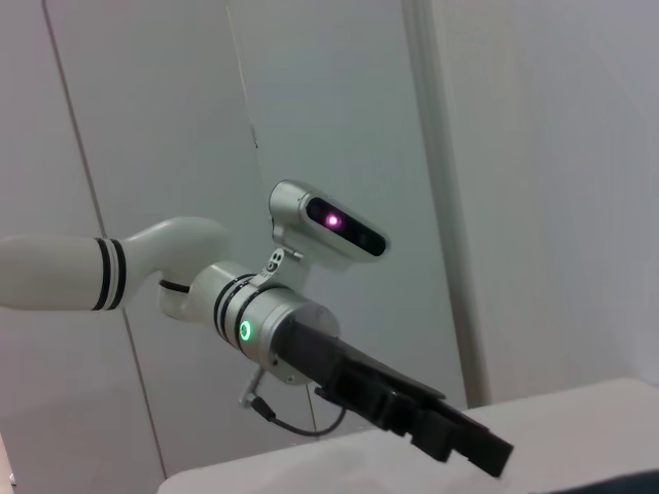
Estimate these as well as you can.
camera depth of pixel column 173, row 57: 4.3 ft
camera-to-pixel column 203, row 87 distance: 4.3 ft
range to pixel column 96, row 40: 4.4 ft
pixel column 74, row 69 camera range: 4.5 ft
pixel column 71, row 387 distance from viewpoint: 4.9 ft
